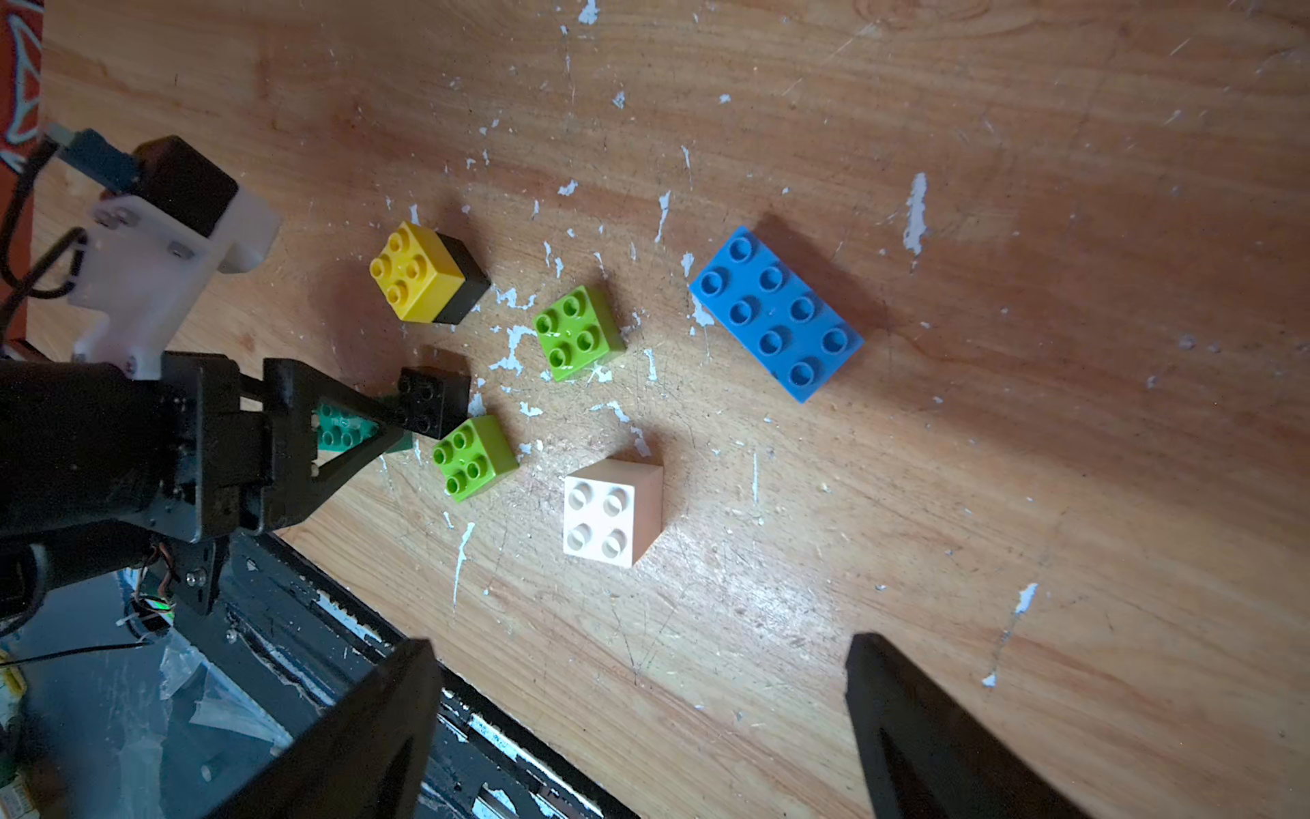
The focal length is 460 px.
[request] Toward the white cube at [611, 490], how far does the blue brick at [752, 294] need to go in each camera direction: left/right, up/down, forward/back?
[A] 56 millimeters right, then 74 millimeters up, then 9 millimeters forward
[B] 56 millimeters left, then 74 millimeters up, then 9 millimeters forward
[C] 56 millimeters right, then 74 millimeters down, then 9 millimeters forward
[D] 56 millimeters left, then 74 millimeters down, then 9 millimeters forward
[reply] D
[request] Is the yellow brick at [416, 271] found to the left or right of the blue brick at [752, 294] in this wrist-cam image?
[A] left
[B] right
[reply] A
